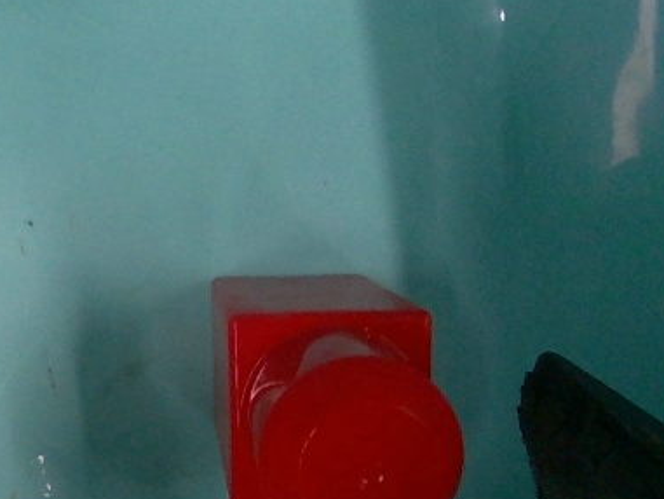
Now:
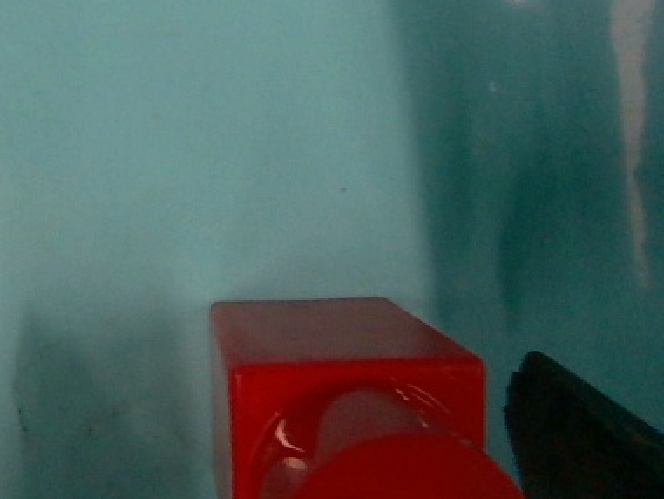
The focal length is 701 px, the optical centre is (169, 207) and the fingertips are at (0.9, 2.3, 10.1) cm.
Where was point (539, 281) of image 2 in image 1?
[493, 264]
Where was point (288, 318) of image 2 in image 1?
[276, 285]
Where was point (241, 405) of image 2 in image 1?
[236, 347]
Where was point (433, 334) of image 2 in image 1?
[393, 297]
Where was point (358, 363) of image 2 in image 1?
[330, 314]
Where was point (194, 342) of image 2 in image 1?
[200, 313]
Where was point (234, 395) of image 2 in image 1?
[230, 339]
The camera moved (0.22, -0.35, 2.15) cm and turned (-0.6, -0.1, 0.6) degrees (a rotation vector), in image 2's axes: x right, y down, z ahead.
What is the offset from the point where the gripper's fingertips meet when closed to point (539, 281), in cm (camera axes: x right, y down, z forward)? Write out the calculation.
In image 1: (493, 264)
Lens distortion: small
With the camera's turn undone = (493, 264) rotated by (0.6, 0.1, -0.6) degrees = (495, 253)
Parallax in x = 495 - 539 = -44 px
Pixels from centre = 495 - 169 = 326 px
Depth = (focal length · move right - pixels from centre · move ahead) / parallax = (701 · 0.22 - 326 · 2.15) / (-44) = (154.22 - 700.9) / (-44) = -546.68 / (-44) = 12.4 cm
Right of the camera = (x - centre x) · depth / focal length = (539 - 169) · 12.4 / 701 = 6.5 cm
Down from the camera = (y - centre y) · depth / focal length = (281 - 207) · 12.4 / 701 = 1.3 cm
From the fingertips = (right, down, depth) - fingertips = (6.5, 1.3, 12.4) - (0.9, 2.3, 10.1) = (5.6, -1.0, 2.3) cm
Between the fingers? no
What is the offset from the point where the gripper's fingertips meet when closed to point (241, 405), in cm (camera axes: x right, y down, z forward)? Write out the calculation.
In image 1: (236, 347)
Lens distortion: small
With the camera's turn undone = (236, 347) rotated by (0.6, 0.1, -0.6) degrees = (239, 339)
Parallax in y = 339 - 405 = -66 px
Pixels from centre = 339 - 207 = 132 px
Depth = (focal length · move down - pixels from centre · move ahead) / parallax = (701 · (-0.35) - 132 · 2.15) / (-66) = (-245.35 - 283.8) / (-66) = -529.15 / (-66) = 8.0 cm
Right of the camera = (x - centre x) · depth / focal length = (241 - 169) · 8.0 / 701 = 0.8 cm
Down from the camera = (y - centre y) · depth / focal length = (405 - 207) · 8.0 / 701 = 2.3 cm
From the fingertips = (right, down, depth) - fingertips = (0.8, 2.3, 8.0) - (0.9, 2.3, 10.1) = (-0.1, 0.0, -2.1) cm
Between the fingers? maybe
